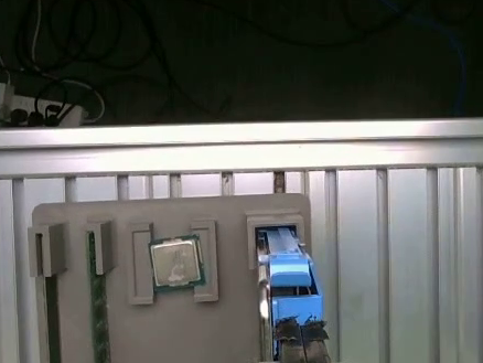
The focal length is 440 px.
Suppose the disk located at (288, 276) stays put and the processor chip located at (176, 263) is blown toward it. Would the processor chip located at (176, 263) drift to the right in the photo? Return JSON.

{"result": "yes"}

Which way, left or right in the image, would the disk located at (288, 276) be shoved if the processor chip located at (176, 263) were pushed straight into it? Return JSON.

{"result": "right"}

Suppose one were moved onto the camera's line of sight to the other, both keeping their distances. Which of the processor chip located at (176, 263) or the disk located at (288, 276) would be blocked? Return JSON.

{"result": "the processor chip"}

